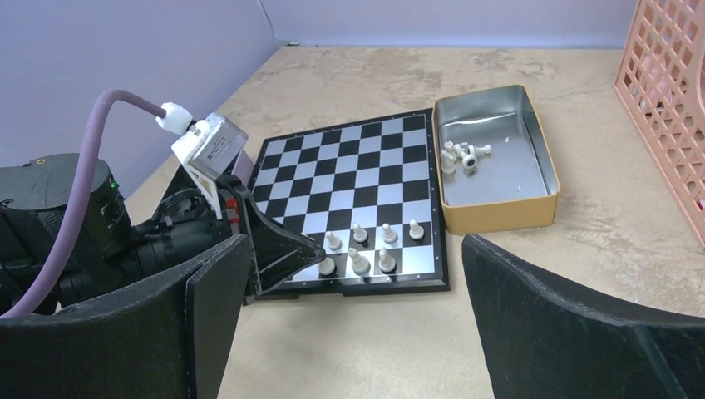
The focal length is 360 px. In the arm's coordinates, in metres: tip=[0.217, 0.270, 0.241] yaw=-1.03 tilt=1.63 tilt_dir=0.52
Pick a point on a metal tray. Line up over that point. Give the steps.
Metal tray: at (488, 116)
Where the gripper would land: (436, 393)
Error right in the picture ~ 0.122 m
Error up in the picture ~ 0.336 m
Picture right, in the arm's axes = (cos(yaw), sin(yaw)) = (cos(-1.03), sin(-1.03)) = (0.515, -0.857)
Picture up, in the arm's axes = (-sin(yaw), cos(yaw)) = (0.857, 0.515)
Move = error right * picture right + error up * picture up = 0.122 * (0.515, -0.857) + 0.336 * (0.857, 0.515) = (0.351, 0.068) m
Target = tip + move = (0.217, 0.270) + (0.351, 0.068) = (0.568, 0.338) m
Length of the move = sqrt(0.351**2 + 0.068**2) = 0.358 m
Lined up to begin with (within 0.02 m)? 0.358 >= 0.02, so no
